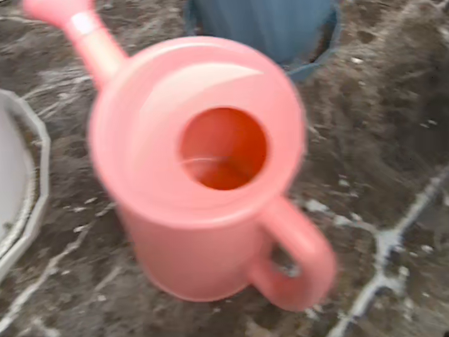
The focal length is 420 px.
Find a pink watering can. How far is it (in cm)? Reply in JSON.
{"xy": [197, 119], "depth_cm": 18.7}
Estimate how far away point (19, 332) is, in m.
0.24
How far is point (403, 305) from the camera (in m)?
0.26
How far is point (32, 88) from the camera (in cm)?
33.6
